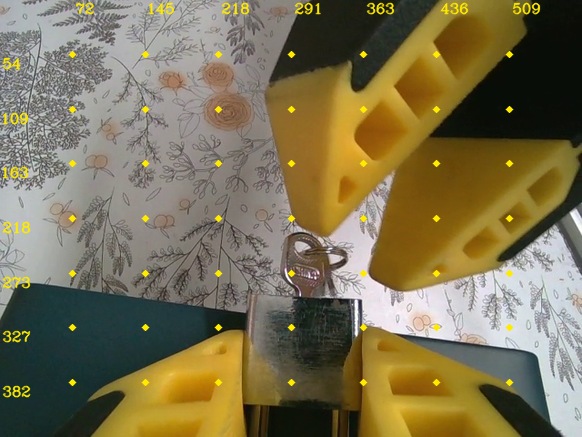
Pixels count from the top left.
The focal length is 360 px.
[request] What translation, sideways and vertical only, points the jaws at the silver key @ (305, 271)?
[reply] right by 0.0in, up by 0.6in
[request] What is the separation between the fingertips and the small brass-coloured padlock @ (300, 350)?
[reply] around 0.4in
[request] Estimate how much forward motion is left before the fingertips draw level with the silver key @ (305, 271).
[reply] around 0.5in
